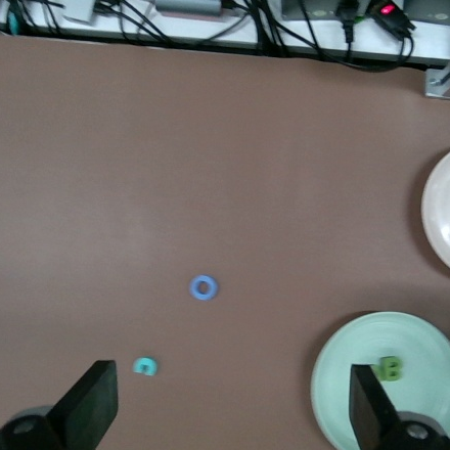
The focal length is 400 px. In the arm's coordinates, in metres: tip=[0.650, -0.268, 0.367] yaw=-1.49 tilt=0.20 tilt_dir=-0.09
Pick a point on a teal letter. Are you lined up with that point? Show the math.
Teal letter: at (144, 367)
Where the gripper would land: (243, 310)
Gap right in the image: about -0.131 m
Gap up in the image: about -0.073 m
Image right, in the arm's axes = (cos(yaw), sin(yaw)) = (cos(-1.49), sin(-1.49)) = (0.081, -0.997)
Image up, in the arm's axes = (-sin(yaw), cos(yaw)) = (0.997, 0.081)
Move = gap right * image right + gap up * image up = -0.131 * (0.081, -0.997) + (-0.073) * (0.997, 0.081) = (-0.083, 0.125) m
Target = tip + move = (0.650, -0.268) + (-0.083, 0.125) = (0.567, -0.143) m
Length of the move = sqrt((-0.083)^2 + 0.125^2) = 0.150 m
Lined up (within 0.02 m)? 0.150 >= 0.02, so no
